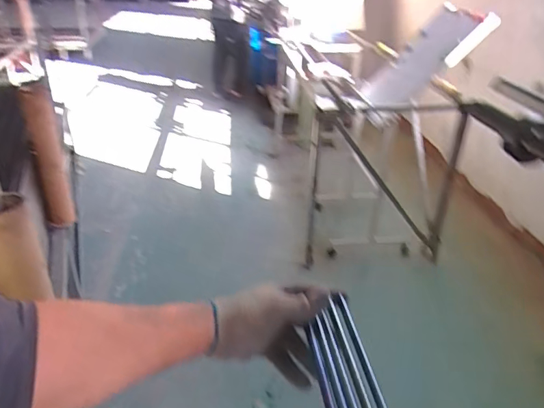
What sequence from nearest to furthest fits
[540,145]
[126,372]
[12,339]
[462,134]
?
[12,339]
[126,372]
[540,145]
[462,134]

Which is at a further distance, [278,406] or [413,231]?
[413,231]

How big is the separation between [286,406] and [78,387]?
1.349 m

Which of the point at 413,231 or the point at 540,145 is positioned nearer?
the point at 540,145

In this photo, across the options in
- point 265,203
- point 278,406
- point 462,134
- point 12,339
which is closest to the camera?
point 12,339

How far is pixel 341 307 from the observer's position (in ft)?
1.834

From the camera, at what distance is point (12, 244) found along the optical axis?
0.800 m

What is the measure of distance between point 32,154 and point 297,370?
1435 millimetres

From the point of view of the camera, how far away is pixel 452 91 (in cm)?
208.8

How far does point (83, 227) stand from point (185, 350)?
7.534 feet

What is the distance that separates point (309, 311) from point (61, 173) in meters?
1.425

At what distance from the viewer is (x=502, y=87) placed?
702 mm

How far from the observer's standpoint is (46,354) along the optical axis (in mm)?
413

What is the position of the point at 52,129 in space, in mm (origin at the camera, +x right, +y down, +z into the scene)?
(-774, -264, 1617)

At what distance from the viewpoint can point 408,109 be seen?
2.095 m

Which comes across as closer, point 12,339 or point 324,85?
point 12,339

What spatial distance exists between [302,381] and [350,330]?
0.099 metres

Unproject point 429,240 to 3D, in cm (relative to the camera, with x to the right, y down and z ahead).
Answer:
(83.9, 19.5, 244.4)

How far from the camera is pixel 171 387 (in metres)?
1.772

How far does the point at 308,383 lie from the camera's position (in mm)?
568

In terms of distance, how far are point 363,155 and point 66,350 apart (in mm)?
2376

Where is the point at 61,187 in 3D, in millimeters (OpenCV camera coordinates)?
(-769, -61, 1679)

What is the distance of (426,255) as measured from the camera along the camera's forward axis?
8.002 feet
